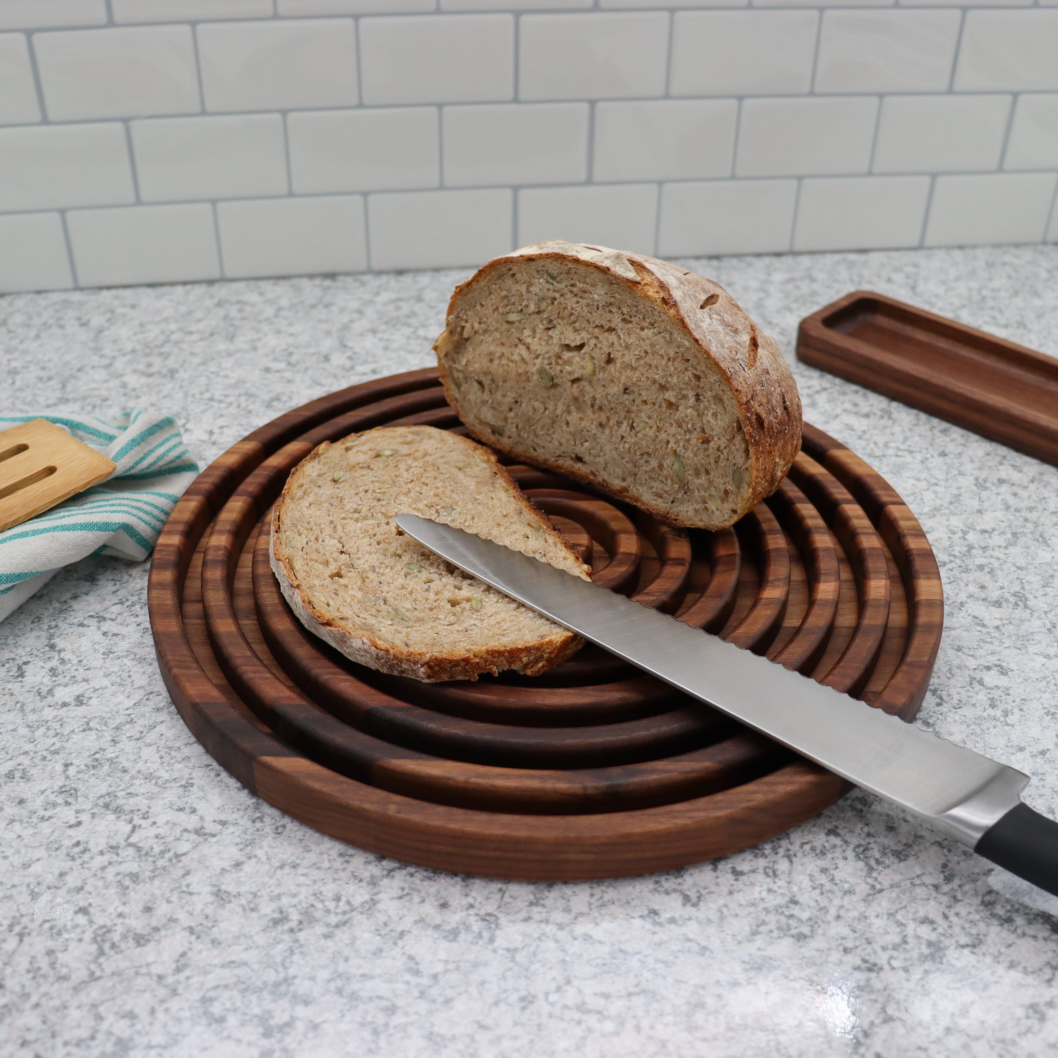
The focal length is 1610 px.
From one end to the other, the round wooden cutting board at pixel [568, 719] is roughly 302 mm.
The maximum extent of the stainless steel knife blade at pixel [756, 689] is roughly 271 mm.
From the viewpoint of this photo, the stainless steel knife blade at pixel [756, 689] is 607 mm away.
